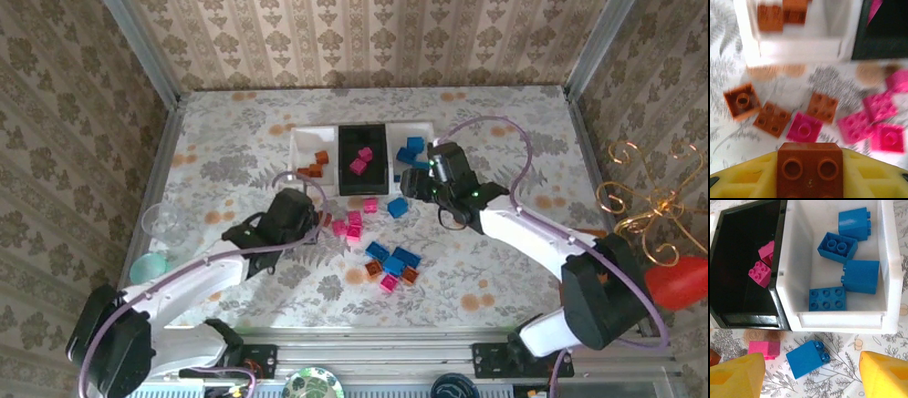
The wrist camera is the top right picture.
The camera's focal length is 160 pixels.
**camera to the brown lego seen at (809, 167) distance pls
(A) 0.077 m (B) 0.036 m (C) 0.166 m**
(A)

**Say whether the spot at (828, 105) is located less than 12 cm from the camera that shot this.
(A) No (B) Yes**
(A)

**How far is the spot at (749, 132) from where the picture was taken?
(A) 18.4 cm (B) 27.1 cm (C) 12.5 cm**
(A)

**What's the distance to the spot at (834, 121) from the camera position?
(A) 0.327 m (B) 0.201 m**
(B)

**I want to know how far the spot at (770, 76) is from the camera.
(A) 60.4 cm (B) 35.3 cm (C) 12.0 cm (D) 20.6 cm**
(D)

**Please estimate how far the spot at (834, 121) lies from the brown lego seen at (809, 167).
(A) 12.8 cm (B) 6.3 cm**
(A)

